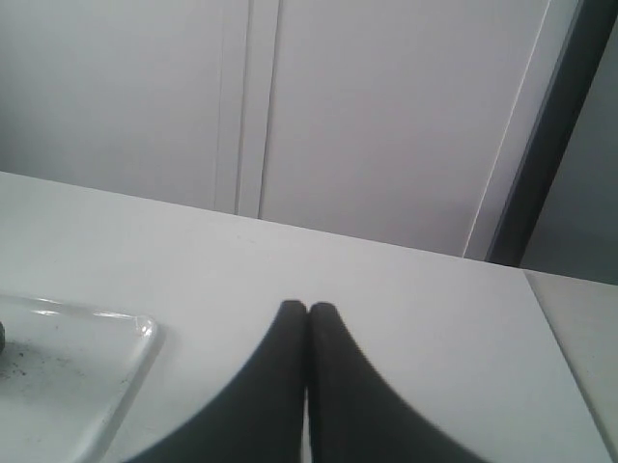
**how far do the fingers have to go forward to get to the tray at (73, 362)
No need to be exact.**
300 mm.

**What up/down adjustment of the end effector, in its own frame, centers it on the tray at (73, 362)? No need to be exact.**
Down by 239 mm.

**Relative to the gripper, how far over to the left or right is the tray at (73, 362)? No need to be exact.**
Left by 231 mm.

